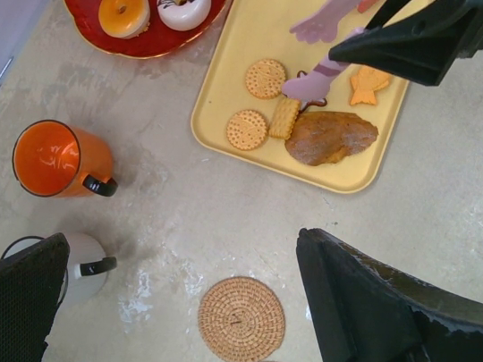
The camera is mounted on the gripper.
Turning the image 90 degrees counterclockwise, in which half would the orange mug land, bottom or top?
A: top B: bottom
B
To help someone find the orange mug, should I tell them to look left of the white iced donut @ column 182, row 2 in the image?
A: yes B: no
A
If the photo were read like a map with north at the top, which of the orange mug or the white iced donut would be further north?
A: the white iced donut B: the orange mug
A
